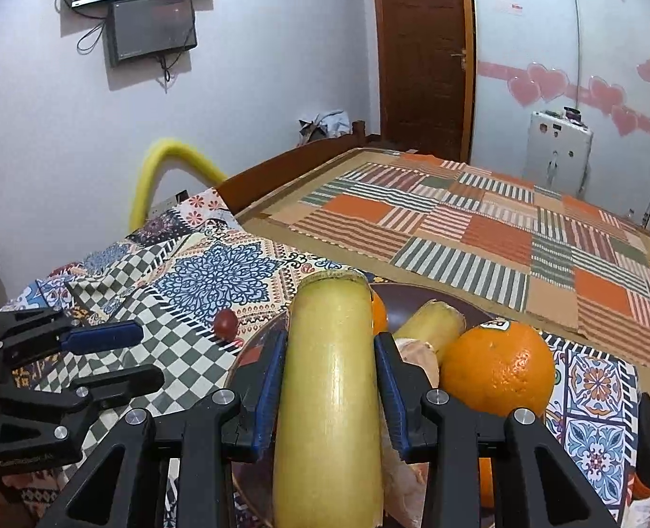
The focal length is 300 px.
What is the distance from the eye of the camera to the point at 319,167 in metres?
1.082

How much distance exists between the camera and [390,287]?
22.7cm

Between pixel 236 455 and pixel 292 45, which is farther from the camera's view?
pixel 292 45

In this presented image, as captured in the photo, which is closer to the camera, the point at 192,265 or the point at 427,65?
the point at 192,265

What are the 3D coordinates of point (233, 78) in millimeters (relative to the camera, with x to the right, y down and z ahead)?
(-480, -973, 1279)

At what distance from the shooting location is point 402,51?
206.4 cm

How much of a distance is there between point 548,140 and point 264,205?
4.710 ft

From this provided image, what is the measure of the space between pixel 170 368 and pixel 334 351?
169 mm

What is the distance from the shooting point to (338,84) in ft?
6.693

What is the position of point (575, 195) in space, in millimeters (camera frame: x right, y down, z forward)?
(1331, -373, 1122)

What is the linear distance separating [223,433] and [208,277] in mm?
256

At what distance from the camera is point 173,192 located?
1240mm

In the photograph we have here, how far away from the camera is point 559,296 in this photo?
466 mm

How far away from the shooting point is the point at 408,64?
2.106 m

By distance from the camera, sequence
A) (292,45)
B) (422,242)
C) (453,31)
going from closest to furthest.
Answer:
(422,242)
(292,45)
(453,31)

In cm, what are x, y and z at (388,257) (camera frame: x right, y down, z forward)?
(13.4, -1.5, 61.6)

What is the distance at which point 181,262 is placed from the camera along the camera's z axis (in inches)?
12.66

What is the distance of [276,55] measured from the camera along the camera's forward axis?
4.728 feet

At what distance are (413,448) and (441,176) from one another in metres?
1.058

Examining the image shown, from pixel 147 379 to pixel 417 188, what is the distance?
90.8 cm

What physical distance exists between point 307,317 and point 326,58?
2.298m

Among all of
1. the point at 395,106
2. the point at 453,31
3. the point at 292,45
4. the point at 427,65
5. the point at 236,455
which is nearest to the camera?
the point at 236,455
